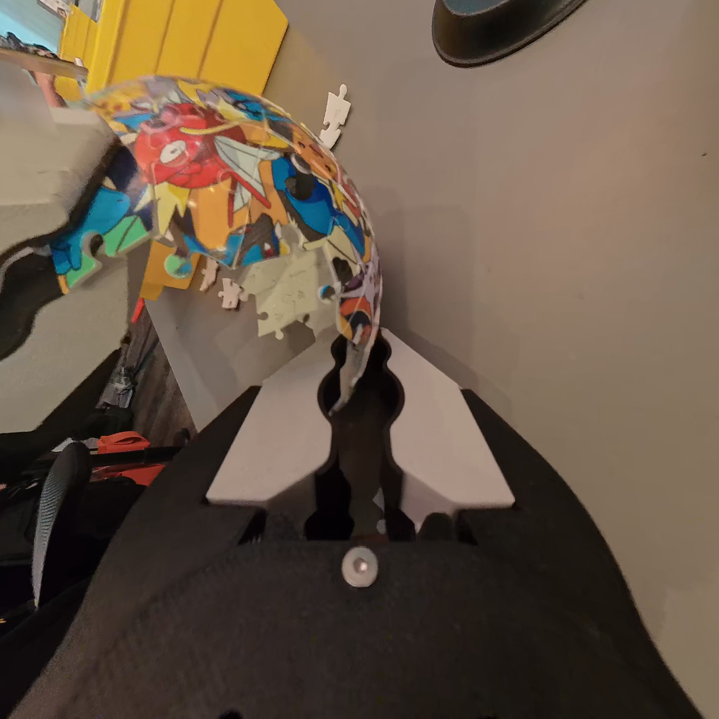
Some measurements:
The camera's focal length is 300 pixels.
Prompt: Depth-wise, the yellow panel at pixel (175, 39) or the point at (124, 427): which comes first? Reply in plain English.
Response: For the yellow panel at pixel (175, 39) versus the point at (124, 427), closer to the camera is the yellow panel at pixel (175, 39).

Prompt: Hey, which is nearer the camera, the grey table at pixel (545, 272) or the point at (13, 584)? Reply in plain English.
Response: Of the two, the grey table at pixel (545, 272) and the point at (13, 584), the one nearest the camera is the grey table at pixel (545, 272).

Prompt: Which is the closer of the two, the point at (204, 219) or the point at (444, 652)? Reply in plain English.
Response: Between the point at (444, 652) and the point at (204, 219), the nearer to the camera turns out to be the point at (444, 652).

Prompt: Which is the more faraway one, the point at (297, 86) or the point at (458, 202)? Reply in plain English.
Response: Looking at the point at (297, 86) and the point at (458, 202), the one further back is the point at (297, 86).

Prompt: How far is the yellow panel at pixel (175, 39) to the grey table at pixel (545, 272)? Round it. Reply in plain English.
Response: The real-world distance between the yellow panel at pixel (175, 39) and the grey table at pixel (545, 272) is approximately 0.31 m.

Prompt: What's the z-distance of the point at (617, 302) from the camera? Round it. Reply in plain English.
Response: The distance from the camera to the point at (617, 302) is 0.10 m.

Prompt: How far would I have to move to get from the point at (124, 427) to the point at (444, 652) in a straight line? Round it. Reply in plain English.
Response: A straight line from the point at (124, 427) to the point at (444, 652) would be 3.48 m long.

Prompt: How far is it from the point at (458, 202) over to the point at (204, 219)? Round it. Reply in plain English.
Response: Taking depth into account, the point at (458, 202) and the point at (204, 219) are 0.11 m apart.

